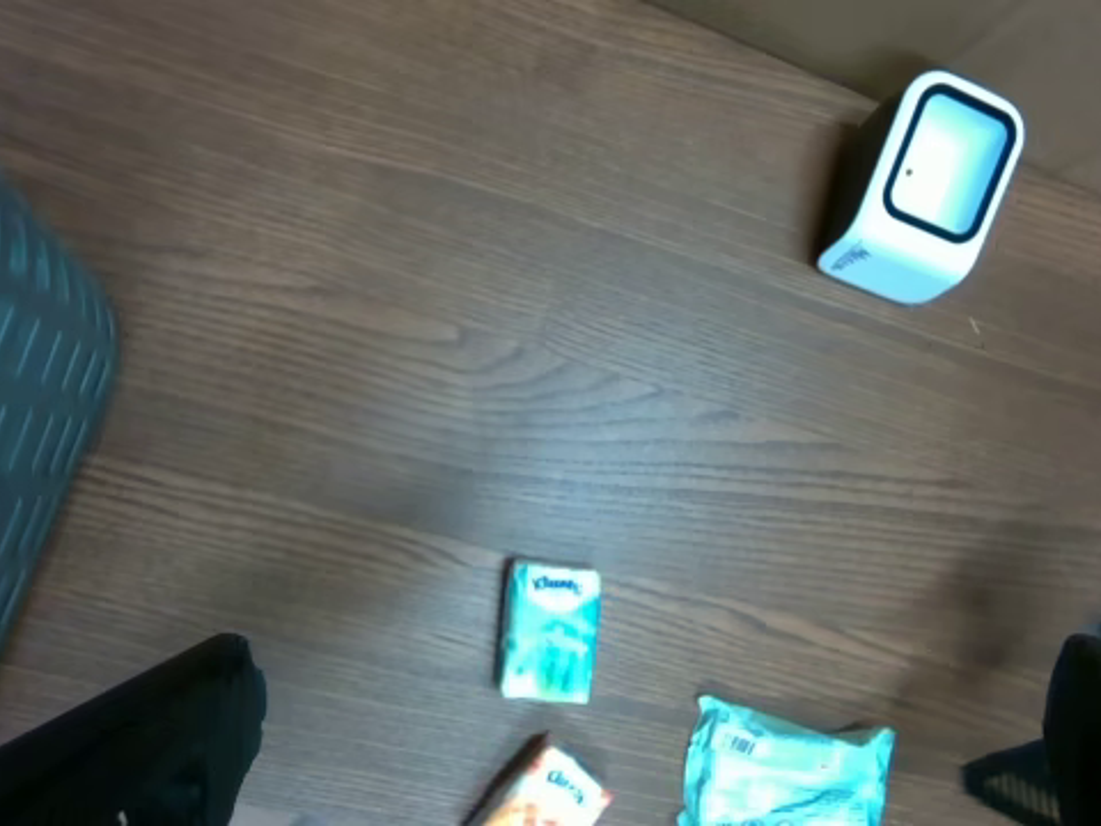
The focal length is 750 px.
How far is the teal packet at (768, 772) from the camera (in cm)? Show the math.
Real size ≈ 13.0 cm
Edges: (686, 759), (883, 790)
Size in pixels = √((883 − 686)² + (790 − 759)²) = 199 px
Distance from the camera = focal length × real size ÷ size in pixels = 750 × 13.0 ÷ 199 = 49.0 cm
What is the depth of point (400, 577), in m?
0.426
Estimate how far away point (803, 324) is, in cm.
51.0
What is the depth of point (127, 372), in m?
0.400
